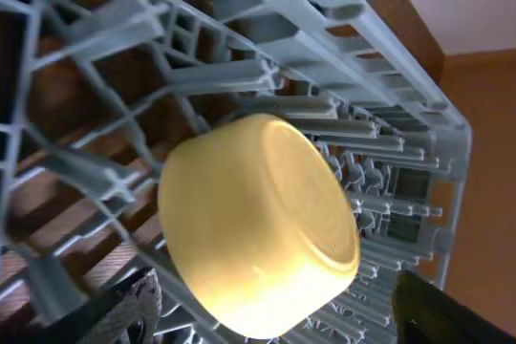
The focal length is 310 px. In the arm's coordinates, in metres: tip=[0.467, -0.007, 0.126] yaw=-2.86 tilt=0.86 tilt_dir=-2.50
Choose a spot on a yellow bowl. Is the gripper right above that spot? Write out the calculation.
Yellow bowl: pixel (260, 225)
Going straight down, the gripper lands at: (184, 242)
Gap right in the picture ≈ 0.021 m
Gap up in the picture ≈ 0.007 m
Picture right, in the arm's axes = (cos(yaw), sin(yaw)) = (cos(-2.86), sin(-2.86)) = (-0.961, -0.278)
Picture up, in the arm's axes = (-sin(yaw), cos(yaw)) = (0.278, -0.961)
Move = gap right × picture right + gap up × picture up = 0.021 × (-0.961, -0.278) + 0.007 × (0.278, -0.961) = (-0.018, -0.013) m
Target = tip + move = (0.467, -0.007) + (-0.018, -0.013) = (0.449, -0.020) m
Length of the move = √((-0.018)² + (-0.013)²) = 0.022 m
Lined up (within 0.02 m)? 0.022 ≥ 0.02, so no
